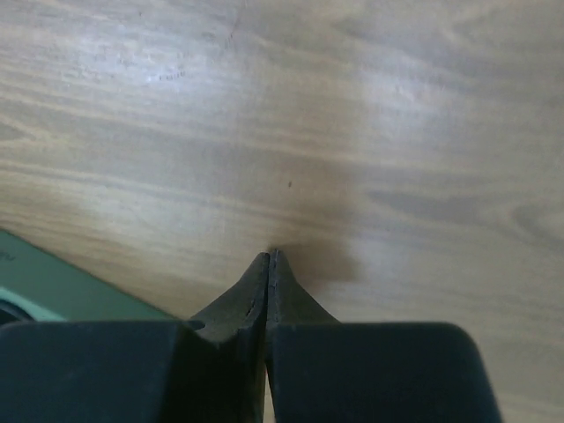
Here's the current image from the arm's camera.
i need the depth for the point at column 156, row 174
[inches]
5.6
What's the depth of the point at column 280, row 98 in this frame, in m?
0.128
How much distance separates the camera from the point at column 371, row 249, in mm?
144
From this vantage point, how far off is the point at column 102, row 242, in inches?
6.1
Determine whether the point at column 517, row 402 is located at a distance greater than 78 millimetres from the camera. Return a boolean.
True
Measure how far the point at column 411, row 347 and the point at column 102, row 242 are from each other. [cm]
15.5
